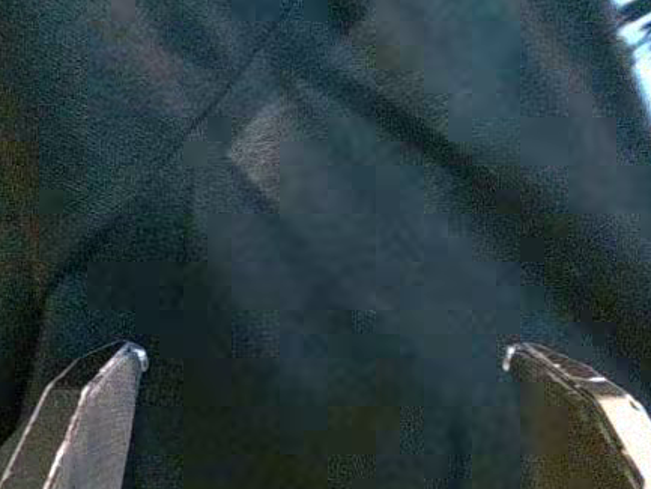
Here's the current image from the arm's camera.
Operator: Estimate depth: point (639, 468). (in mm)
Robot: 74 millimeters
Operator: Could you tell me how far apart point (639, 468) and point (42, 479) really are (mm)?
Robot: 71 millimeters
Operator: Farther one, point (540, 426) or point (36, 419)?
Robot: point (540, 426)
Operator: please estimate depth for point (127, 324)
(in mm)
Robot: 103 millimeters
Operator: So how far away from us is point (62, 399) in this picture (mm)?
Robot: 81 millimeters
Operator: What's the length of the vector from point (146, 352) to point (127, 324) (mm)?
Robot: 6 millimeters
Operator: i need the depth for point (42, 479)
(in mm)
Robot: 68 millimeters
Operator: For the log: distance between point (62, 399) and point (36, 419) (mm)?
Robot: 5 millimeters
